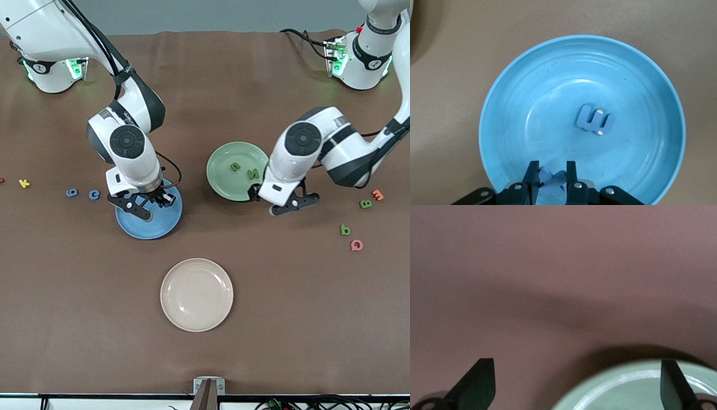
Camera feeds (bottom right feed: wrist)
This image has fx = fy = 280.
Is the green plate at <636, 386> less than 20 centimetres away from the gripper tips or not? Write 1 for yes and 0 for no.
1
